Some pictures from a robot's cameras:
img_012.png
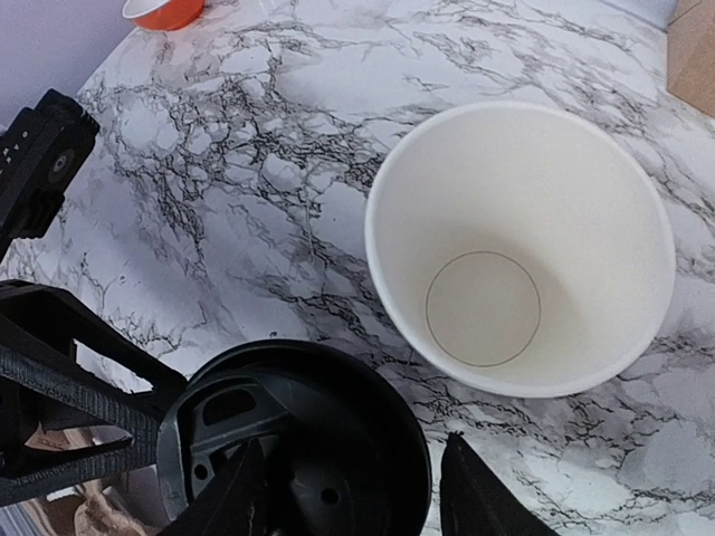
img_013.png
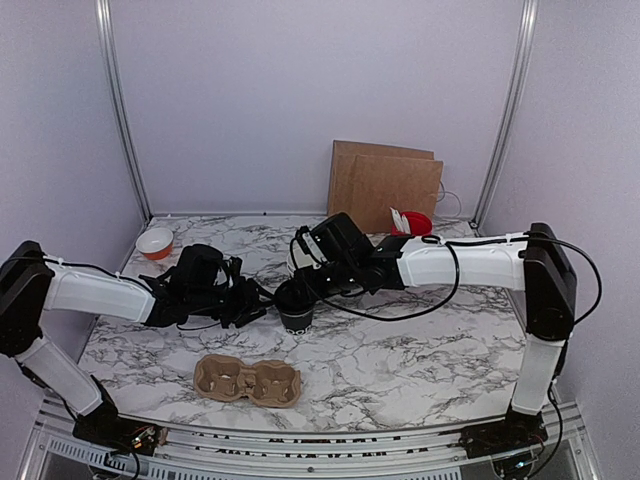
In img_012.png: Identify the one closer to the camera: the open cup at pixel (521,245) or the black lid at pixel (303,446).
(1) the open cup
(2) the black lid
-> (2)
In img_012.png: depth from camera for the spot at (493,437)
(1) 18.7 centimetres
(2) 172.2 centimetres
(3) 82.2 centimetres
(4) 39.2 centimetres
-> (1)
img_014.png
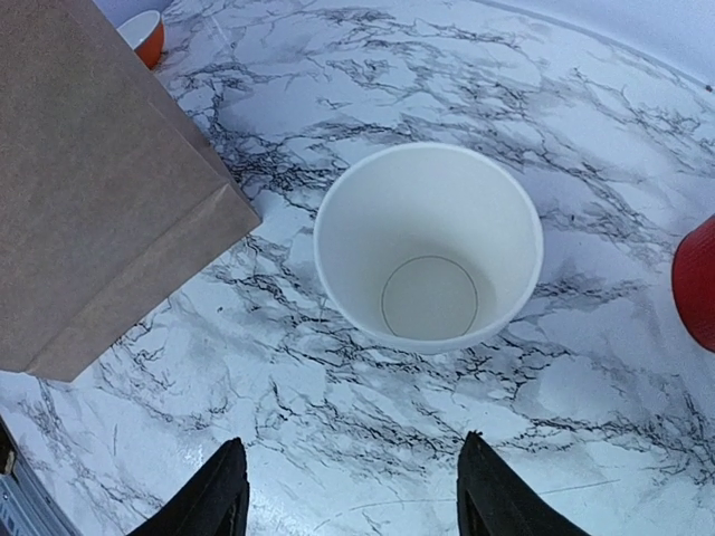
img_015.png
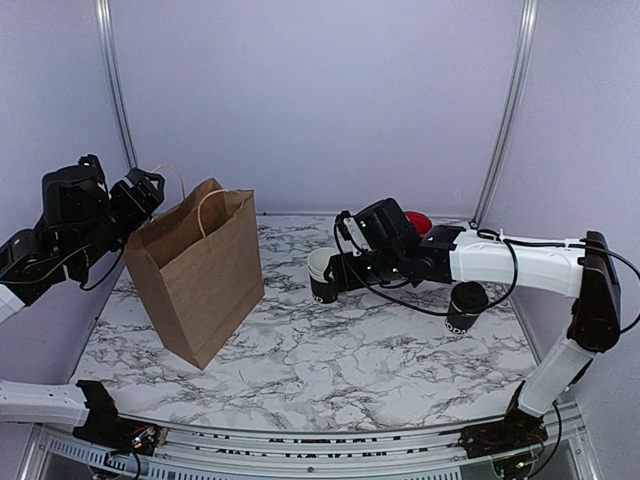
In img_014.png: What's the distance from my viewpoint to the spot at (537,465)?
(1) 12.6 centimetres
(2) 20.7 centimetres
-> (2)
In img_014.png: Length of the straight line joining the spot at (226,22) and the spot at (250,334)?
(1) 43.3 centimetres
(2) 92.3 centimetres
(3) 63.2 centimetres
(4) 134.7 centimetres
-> (1)
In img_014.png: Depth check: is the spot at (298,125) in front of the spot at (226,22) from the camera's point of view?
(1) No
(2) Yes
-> (2)
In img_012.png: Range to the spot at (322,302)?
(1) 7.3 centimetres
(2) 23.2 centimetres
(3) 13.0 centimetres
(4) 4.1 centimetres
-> (2)
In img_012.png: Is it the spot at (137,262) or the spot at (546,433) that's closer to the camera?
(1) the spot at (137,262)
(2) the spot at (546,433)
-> (2)
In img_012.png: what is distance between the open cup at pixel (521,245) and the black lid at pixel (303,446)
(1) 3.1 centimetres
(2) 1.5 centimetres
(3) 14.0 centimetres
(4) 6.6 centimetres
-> (3)
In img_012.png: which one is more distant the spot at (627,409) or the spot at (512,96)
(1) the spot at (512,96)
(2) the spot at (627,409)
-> (1)
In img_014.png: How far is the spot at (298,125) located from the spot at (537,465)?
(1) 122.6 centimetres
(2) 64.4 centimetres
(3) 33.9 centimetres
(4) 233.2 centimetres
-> (3)
